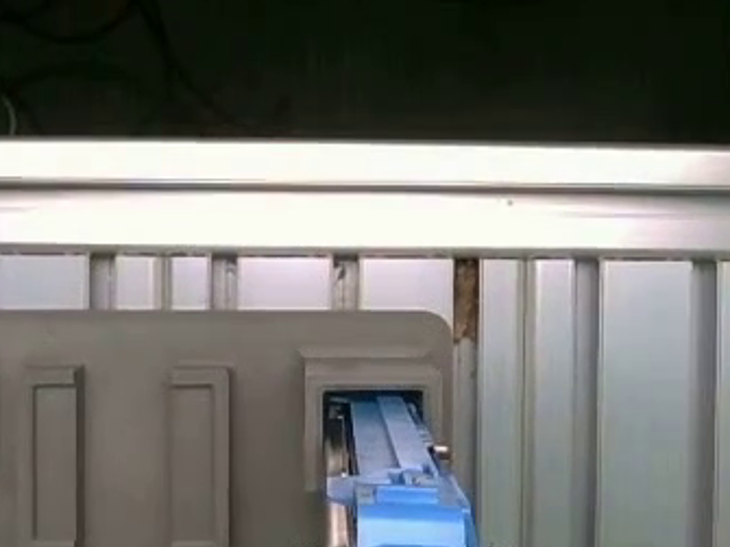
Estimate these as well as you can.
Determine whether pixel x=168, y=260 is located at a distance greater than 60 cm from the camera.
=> no
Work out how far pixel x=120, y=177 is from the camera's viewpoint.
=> The depth is 27.9 cm.
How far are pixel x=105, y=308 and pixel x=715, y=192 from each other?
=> That's roughly 20.6 cm.
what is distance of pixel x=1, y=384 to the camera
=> Pixel x=1, y=384 sits about 26.7 cm away.
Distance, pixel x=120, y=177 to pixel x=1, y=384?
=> Around 7.6 cm, point to point.
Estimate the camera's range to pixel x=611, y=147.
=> Depth: 28.8 cm.
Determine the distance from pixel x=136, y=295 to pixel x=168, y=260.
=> ~1.6 cm
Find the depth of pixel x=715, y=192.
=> Around 29.1 cm.
